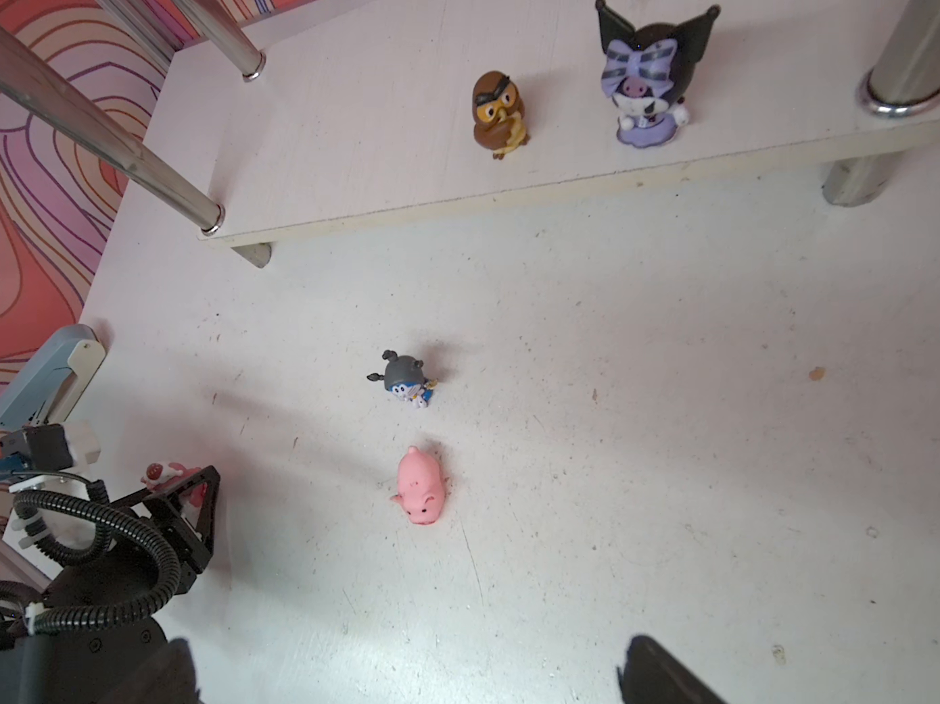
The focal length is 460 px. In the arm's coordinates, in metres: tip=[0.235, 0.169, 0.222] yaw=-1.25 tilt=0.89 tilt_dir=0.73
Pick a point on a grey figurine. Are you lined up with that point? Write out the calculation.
Grey figurine: pixel (403, 378)
Where the gripper would land if it went straight down: (563, 606)
Offset right in the image: about -0.091 m
Offset up in the image: about 0.140 m
Image right, in the arm's axes = (cos(yaw), sin(yaw)) = (cos(-1.25), sin(-1.25)) = (0.315, -0.949)
Image up, in the arm's axes = (-sin(yaw), cos(yaw)) = (0.949, 0.315)
Move = offset right * image right + offset up * image up = -0.091 * (0.315, -0.949) + 0.140 * (0.949, 0.315) = (0.104, 0.130) m
Target = tip + move = (0.235, 0.169) + (0.104, 0.130) = (0.339, 0.299) m
Distance to move = sqrt(0.104^2 + 0.130^2) = 0.166 m
Lined up (within 0.02 m)? 0.166 >= 0.02, so no
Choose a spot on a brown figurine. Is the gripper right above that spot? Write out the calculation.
Brown figurine: pixel (498, 103)
Where the gripper would land if it went straight down: (563, 606)
Offset right in the image: about 0.006 m (measured parallel to the ground, though from here the point appears left of the landing spot)
Offset up in the image: about 0.258 m
Image right, in the arm's axes = (cos(yaw), sin(yaw)) = (cos(-1.25), sin(-1.25)) = (0.315, -0.949)
Image up, in the arm's axes = (-sin(yaw), cos(yaw)) = (0.949, 0.315)
Move = offset right * image right + offset up * image up = 0.006 * (0.315, -0.949) + 0.258 * (0.949, 0.315) = (0.247, 0.076) m
Target = tip + move = (0.235, 0.169) + (0.247, 0.076) = (0.482, 0.245) m
Distance to move = sqrt(0.247^2 + 0.076^2) = 0.258 m
Lined up (within 0.02 m)? 0.258 >= 0.02, so no
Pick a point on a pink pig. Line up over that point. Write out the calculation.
Pink pig: pixel (421, 491)
Where the gripper would land if it went straight down: (563, 606)
Offset right in the image: about -0.084 m
Offset up in the image: about 0.067 m
Image right, in the arm's axes = (cos(yaw), sin(yaw)) = (cos(-1.25), sin(-1.25)) = (0.315, -0.949)
Image up, in the arm's axes = (-sin(yaw), cos(yaw)) = (0.949, 0.315)
Move = offset right * image right + offset up * image up = -0.084 * (0.315, -0.949) + 0.067 * (0.949, 0.315) = (0.037, 0.101) m
Target = tip + move = (0.235, 0.169) + (0.037, 0.101) = (0.272, 0.270) m
Distance to move = sqrt(0.037^2 + 0.101^2) = 0.108 m
Already lined up (within 0.02 m)? 0.108 >= 0.02, so no
